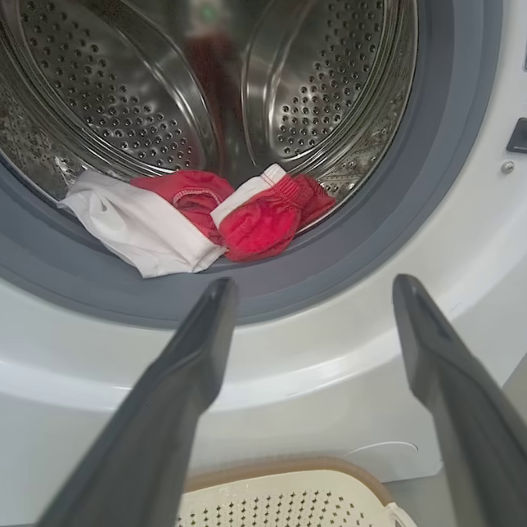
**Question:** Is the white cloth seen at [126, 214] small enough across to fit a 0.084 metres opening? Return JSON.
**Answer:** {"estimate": true}

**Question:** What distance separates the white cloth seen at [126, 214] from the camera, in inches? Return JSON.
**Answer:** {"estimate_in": 12.9}

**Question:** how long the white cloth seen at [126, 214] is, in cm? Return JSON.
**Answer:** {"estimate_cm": 12.6}

